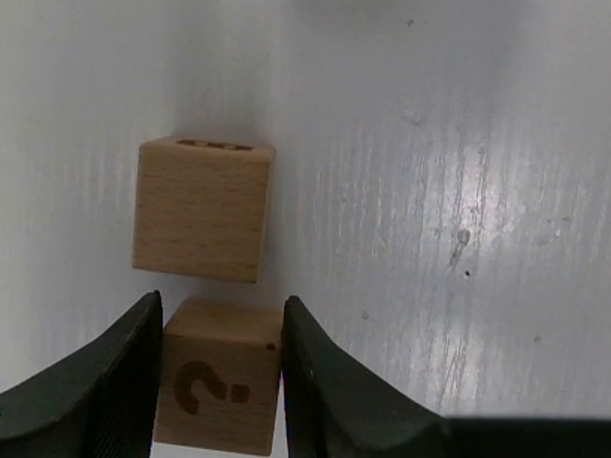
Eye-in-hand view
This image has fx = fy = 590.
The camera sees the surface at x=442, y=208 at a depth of 162 mm.
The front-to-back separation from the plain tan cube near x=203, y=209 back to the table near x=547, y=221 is 29 mm.
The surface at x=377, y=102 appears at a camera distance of 155 mm.
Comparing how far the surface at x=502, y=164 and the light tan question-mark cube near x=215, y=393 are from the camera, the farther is the surface at x=502, y=164.
